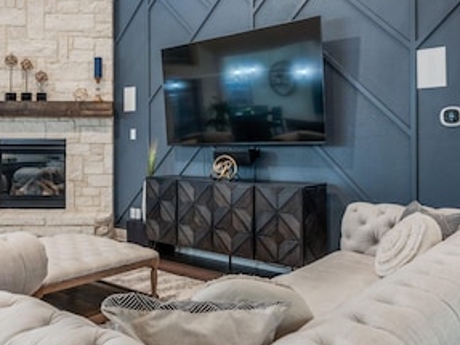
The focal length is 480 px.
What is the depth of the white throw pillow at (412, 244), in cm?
223.6
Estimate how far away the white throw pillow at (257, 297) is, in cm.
120.7
